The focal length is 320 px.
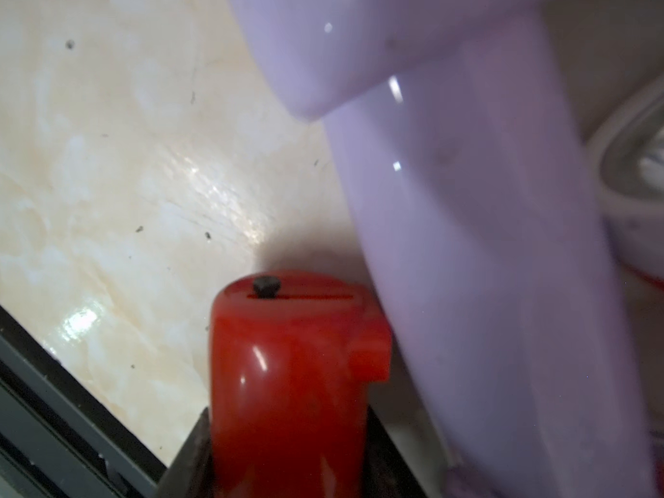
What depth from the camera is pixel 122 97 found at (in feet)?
0.26

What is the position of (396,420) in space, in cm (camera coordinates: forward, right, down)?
(10.0, 1.8, 4.7)

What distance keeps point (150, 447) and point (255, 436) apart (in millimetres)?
72

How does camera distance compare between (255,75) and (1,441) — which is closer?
(255,75)

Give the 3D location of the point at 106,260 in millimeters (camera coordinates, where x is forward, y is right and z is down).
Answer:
(91, -69, 3)

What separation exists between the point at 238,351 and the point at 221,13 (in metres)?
0.07

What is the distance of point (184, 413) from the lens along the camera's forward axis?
0.10 meters

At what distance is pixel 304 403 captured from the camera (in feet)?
0.21

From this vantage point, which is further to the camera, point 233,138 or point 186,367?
point 186,367

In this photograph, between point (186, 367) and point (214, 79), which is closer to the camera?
point (214, 79)

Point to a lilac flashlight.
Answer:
[463, 239]

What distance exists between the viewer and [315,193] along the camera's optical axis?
0.271 feet

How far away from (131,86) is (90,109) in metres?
0.01

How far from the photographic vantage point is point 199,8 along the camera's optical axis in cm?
7.2

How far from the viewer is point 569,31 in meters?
0.07

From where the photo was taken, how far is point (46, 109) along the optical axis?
80mm

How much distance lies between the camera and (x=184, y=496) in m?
0.06

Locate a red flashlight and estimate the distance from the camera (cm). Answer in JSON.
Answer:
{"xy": [288, 388], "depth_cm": 6.5}
